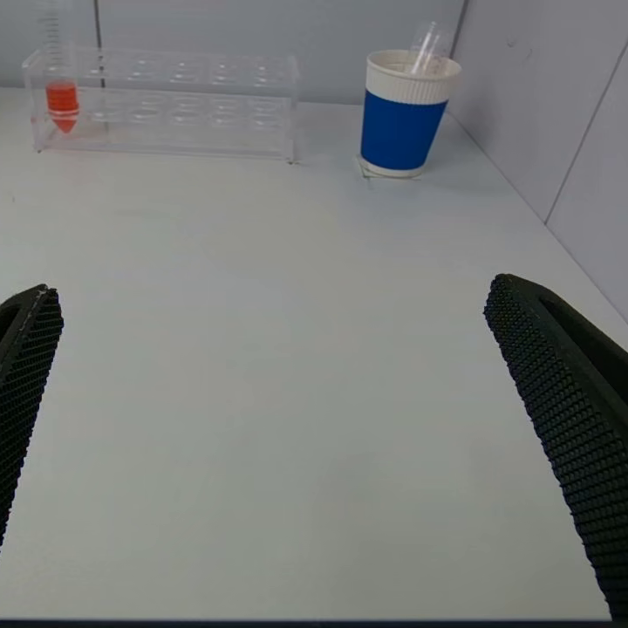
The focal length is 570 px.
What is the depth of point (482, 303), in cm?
36.5
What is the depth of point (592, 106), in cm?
39.7
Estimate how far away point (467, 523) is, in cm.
23.9
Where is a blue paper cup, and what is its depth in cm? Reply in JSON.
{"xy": [406, 98], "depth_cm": 45.3}
